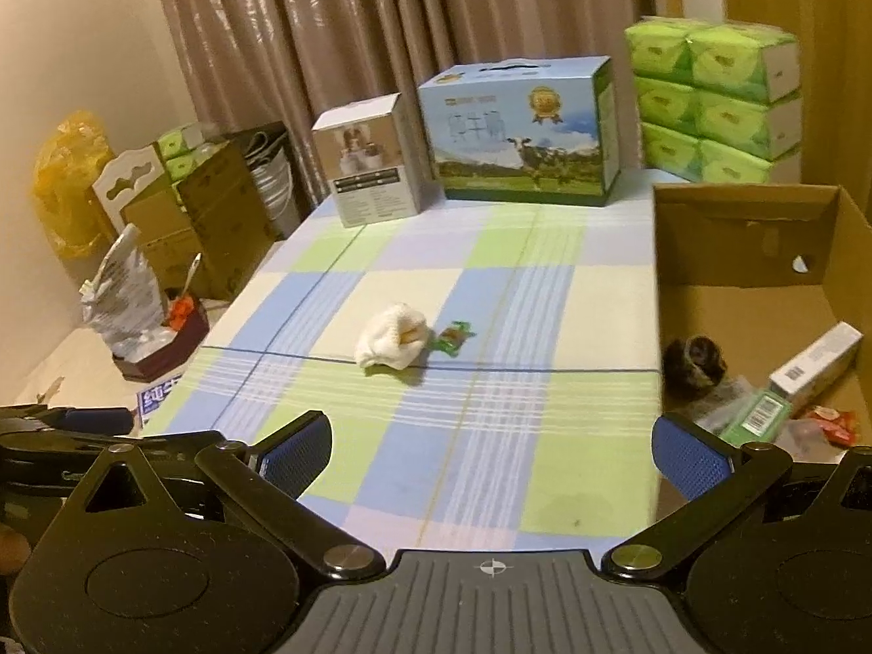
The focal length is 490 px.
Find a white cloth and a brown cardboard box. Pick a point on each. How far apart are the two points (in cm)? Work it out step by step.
White cloth: pixel (393, 340), depth: about 49.2 cm
Brown cardboard box: pixel (728, 243), depth: about 49.0 cm
Gap in the image plane: about 37.1 cm
Depth gap = 49.2 - 49.0 = 0.2 cm
Straight-line distance = sqrt(gap in the image plane^2 + depth gap^2) = sqrt(37.1^2 + 0.2^2) = 37.1 cm
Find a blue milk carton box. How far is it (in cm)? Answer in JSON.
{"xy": [524, 130], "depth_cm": 69.1}
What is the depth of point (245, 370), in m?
0.572
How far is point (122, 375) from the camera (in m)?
1.070
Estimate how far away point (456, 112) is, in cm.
71.8
